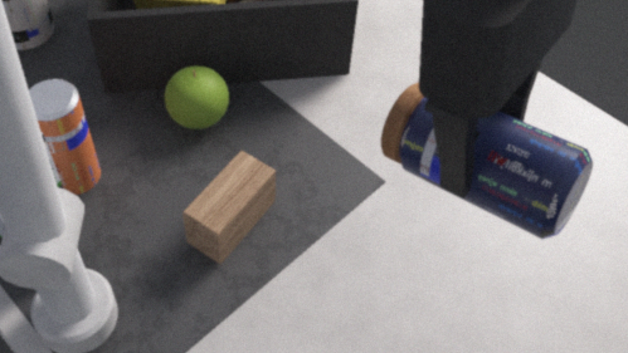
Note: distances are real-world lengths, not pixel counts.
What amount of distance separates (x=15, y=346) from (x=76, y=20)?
1.466 ft

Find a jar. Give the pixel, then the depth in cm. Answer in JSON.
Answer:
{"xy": [504, 168], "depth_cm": 46.4}

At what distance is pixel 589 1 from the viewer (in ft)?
7.617

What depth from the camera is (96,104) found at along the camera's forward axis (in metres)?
0.851

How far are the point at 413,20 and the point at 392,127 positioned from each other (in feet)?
1.643

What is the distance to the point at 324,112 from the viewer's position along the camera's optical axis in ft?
2.834

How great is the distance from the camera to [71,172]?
0.738m

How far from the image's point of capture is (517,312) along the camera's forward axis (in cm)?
72.8

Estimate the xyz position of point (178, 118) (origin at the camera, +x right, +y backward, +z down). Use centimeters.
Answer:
(-15.2, -80.4, -6.5)

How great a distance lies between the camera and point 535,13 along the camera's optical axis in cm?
37.7

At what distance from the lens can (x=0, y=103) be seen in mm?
416

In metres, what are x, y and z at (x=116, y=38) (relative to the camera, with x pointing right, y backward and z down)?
(-0.221, -0.793, -0.155)

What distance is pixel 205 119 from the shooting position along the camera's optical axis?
0.802 m
